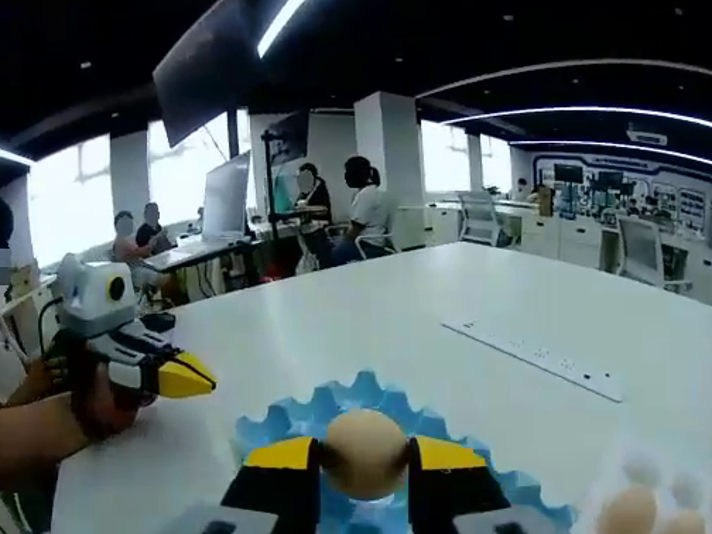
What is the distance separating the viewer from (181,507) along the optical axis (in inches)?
5.66

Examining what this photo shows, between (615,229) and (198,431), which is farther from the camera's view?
(615,229)

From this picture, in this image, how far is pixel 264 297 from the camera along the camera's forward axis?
644 millimetres

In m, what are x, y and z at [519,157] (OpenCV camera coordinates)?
(3.688, -2.629, 5.790)

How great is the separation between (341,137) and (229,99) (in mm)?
4446

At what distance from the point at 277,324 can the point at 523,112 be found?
5.424 meters

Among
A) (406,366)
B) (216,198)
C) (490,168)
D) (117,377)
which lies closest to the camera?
(117,377)

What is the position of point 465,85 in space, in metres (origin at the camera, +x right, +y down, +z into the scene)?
(1.595, -2.796, 3.671)

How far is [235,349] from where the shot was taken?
40.9cm

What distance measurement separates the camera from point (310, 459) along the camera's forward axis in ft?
0.265

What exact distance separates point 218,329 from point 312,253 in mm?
1878

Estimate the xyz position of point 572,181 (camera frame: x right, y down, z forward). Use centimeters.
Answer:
(392.7, -170.9, 425.0)

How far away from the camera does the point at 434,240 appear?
11.426ft

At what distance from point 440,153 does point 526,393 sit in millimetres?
5756

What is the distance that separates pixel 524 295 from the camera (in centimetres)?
51.8

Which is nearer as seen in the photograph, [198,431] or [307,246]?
[198,431]

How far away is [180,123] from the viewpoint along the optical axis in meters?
0.805

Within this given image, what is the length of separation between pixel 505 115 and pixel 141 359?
20.349 feet

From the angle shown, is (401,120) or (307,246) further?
(401,120)

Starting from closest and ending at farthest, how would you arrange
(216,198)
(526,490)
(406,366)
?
(526,490)
(406,366)
(216,198)

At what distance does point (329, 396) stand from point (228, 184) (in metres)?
0.751

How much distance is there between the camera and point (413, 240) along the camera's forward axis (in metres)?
3.840

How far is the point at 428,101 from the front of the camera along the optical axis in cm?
439.7
